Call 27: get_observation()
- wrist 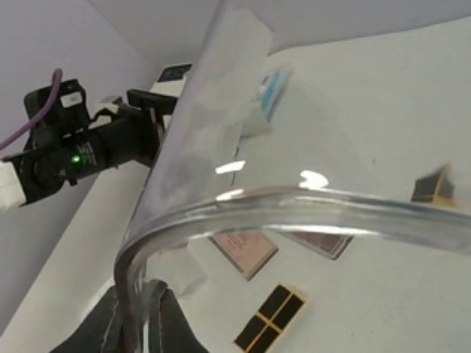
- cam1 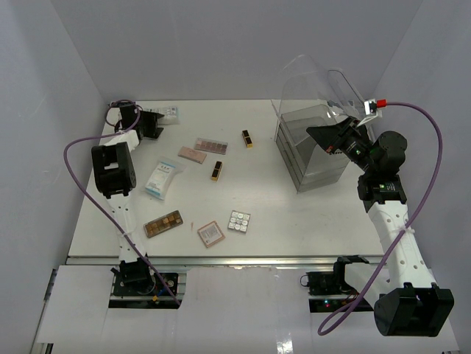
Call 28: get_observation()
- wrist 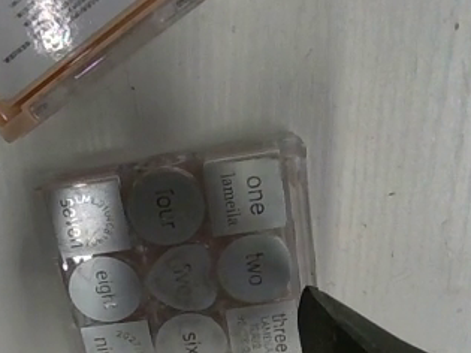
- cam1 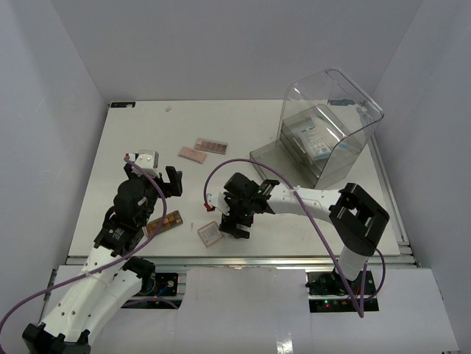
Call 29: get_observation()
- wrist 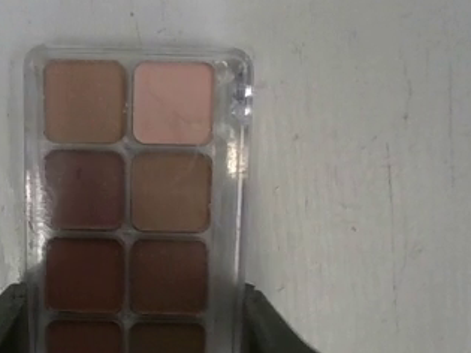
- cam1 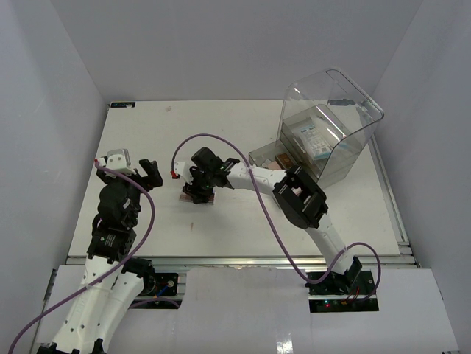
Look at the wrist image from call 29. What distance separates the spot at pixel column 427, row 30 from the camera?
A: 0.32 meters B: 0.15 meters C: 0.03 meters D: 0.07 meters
B
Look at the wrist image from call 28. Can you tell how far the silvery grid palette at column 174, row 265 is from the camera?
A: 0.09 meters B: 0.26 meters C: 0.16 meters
C
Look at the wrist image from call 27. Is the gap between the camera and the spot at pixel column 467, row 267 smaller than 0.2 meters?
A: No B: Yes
A
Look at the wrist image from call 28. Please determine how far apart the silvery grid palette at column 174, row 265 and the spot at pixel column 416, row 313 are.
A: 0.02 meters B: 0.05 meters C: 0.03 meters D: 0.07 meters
D
